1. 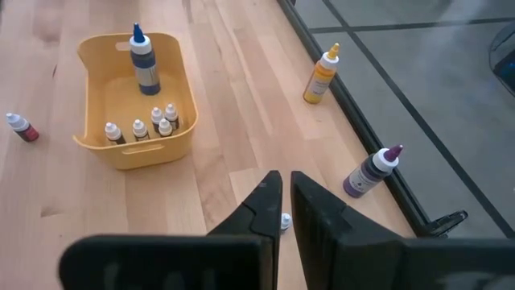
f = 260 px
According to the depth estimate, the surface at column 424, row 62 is 2.1 m from the camera.
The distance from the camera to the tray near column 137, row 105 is 0.4 m.
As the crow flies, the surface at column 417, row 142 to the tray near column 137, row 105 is 1.7 m.
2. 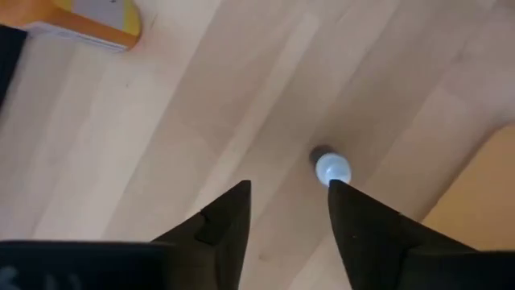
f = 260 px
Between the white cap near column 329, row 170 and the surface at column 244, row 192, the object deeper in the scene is the white cap near column 329, row 170.
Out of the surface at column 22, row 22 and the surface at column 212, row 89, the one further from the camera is the surface at column 212, row 89.
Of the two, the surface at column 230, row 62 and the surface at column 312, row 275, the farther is the surface at column 312, row 275.
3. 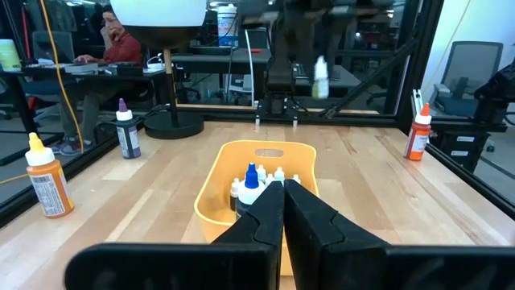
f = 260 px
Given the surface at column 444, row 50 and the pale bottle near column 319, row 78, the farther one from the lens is the surface at column 444, row 50.
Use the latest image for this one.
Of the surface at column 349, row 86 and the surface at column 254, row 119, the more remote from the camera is the surface at column 349, row 86.
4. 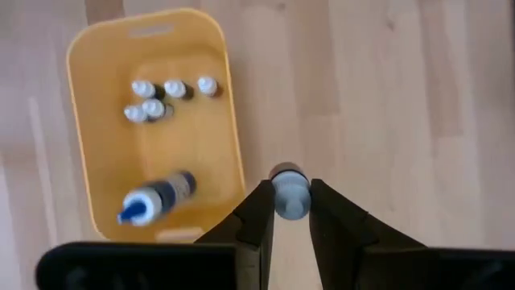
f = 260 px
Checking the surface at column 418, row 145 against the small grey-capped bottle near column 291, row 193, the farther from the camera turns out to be the surface at column 418, row 145.
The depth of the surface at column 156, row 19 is 0.2 m.
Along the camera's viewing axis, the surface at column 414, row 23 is 0.3 m out.
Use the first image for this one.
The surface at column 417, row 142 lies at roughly 1.6 m from the camera.
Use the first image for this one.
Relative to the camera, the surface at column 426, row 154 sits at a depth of 1.6 m.
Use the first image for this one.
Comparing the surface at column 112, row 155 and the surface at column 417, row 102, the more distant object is the surface at column 417, row 102.
